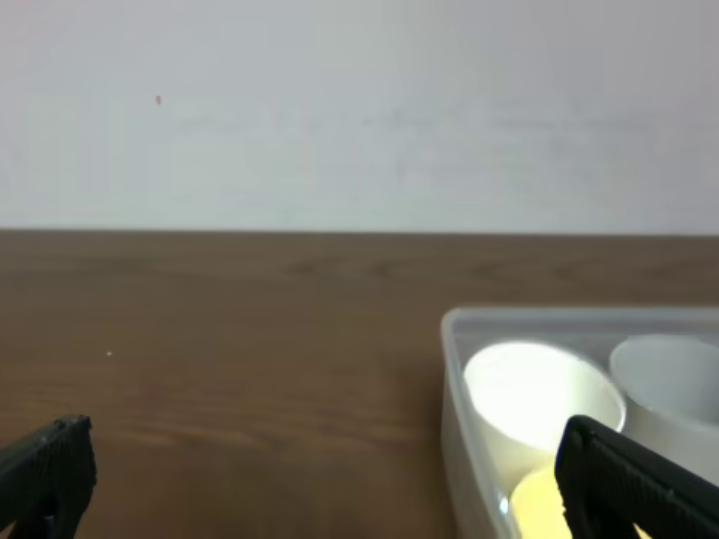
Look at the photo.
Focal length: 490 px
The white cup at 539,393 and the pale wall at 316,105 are 406 millimetres apart.
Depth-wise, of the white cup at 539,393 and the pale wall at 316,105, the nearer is the white cup.
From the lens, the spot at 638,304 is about 494 millimetres away.
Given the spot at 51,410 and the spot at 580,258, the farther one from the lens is the spot at 580,258.
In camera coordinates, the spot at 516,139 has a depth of 573 millimetres.
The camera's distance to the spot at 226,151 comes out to 563 millimetres.
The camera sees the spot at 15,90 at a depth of 519 millimetres.
